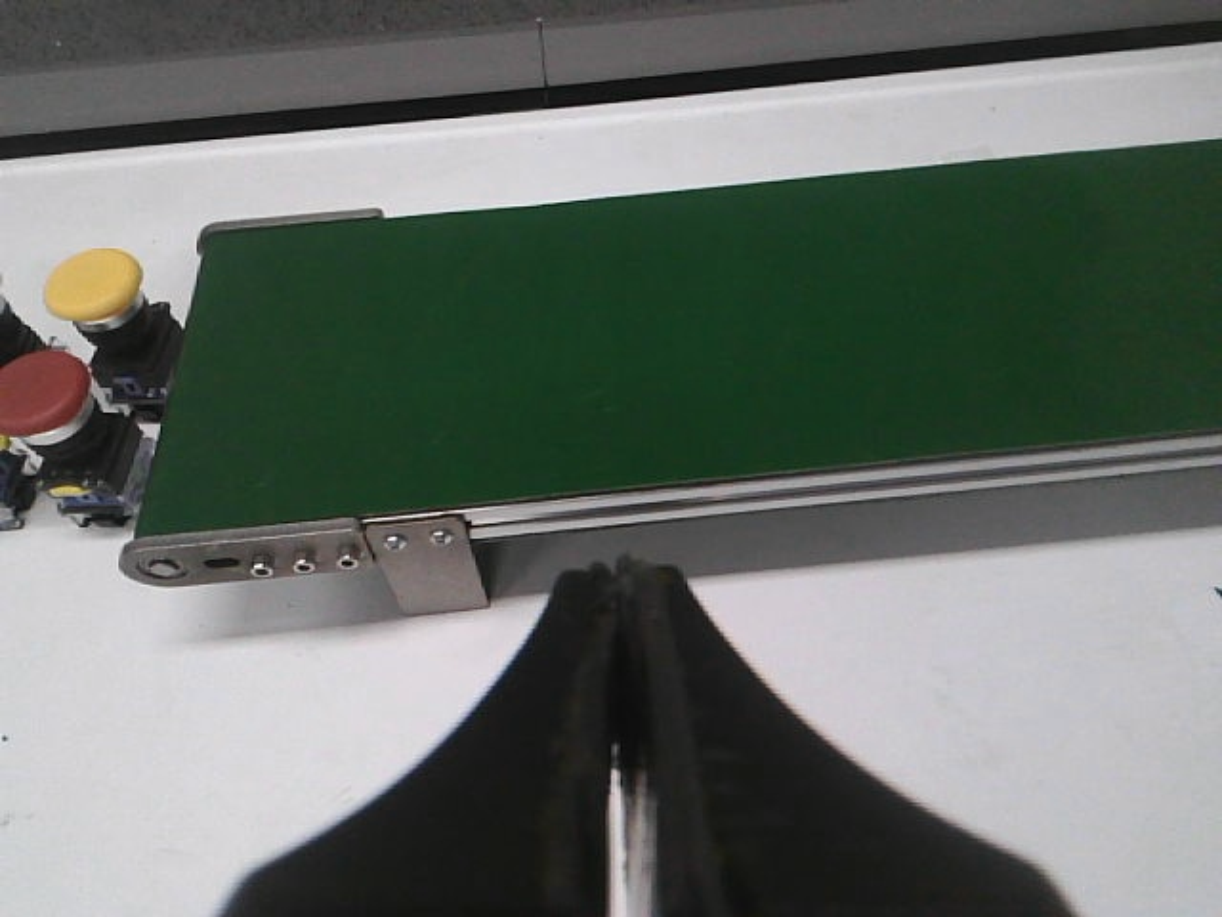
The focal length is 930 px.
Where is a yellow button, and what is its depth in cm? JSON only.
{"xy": [96, 285], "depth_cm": 37.6}
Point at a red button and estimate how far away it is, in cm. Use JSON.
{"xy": [44, 383], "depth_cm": 34.6}
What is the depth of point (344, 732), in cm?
34.2
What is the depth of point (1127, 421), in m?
0.326
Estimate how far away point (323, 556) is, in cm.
31.8
